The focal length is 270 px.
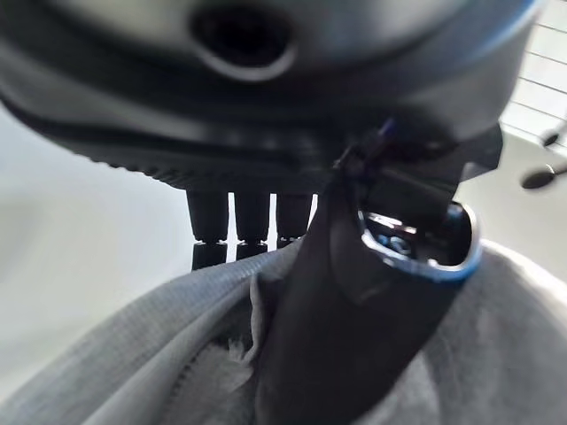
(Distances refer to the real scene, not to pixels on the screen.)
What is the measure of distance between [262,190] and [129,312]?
0.058 meters

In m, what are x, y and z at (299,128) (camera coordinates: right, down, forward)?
(0.001, -0.020, 0.057)

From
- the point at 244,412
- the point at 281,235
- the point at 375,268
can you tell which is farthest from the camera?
the point at 281,235

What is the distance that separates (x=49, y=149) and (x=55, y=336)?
0.129 metres

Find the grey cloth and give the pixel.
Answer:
(134, 363)

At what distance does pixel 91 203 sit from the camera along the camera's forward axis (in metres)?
0.162

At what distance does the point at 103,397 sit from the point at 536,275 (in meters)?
0.128

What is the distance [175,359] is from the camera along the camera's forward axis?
0.266 ft

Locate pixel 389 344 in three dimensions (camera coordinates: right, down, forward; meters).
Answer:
(0.026, 0.034, 0.076)

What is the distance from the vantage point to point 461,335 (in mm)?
77

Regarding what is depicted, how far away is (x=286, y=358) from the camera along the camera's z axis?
8.0 centimetres

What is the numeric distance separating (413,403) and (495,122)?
0.077m

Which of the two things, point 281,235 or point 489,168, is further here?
point 281,235

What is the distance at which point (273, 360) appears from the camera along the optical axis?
0.278ft

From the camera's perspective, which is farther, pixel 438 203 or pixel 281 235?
pixel 281 235

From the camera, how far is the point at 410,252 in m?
0.063

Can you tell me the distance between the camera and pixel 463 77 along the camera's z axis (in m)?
0.049

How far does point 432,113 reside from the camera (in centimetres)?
5.4
